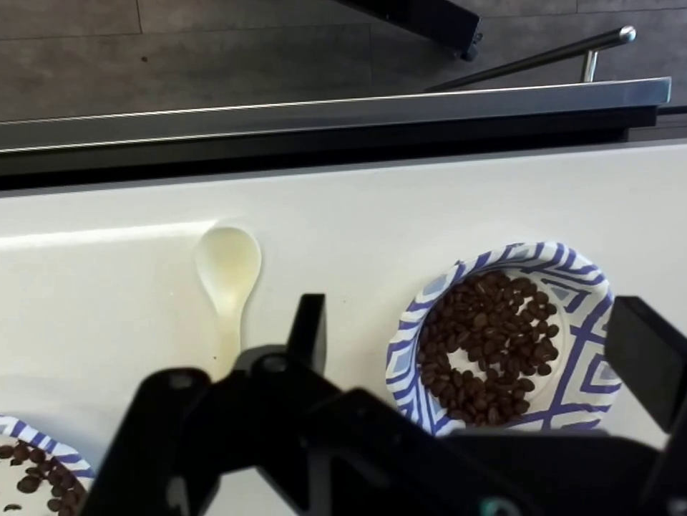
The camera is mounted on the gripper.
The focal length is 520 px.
pixel (680, 169) observed depth (cm): 32.4
closest between pixel (675, 439) and pixel (10, 347): pixel (675, 439)
foreground pick, pixel (519, 384) vs pixel (207, 24): pixel (519, 384)
pixel (18, 153) depth estimate (cm): 34.2
viewer distance to pixel (515, 271) (cm): 33.0
